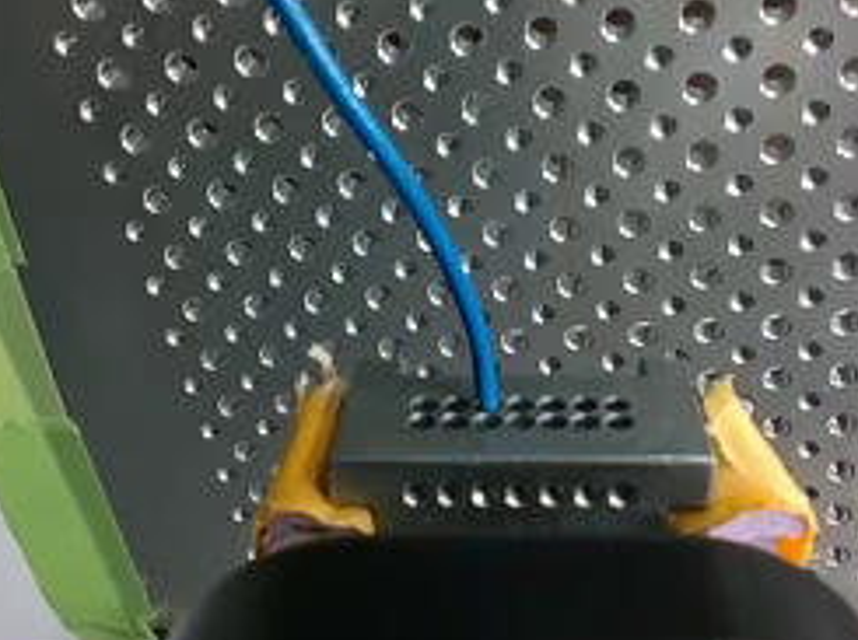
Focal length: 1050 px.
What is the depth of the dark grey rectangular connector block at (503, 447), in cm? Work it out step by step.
Actual size ≈ 4.1 cm
Edge pixels: (334, 447), (709, 447)
Apparent size = 709 - 334 = 375 px
Distance from the camera = focal length * actual size / apparent size = 1050 * 4.1 / 375 = 11.5 cm
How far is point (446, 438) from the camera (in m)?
0.115
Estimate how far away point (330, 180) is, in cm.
30.7
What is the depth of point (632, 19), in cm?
27.9
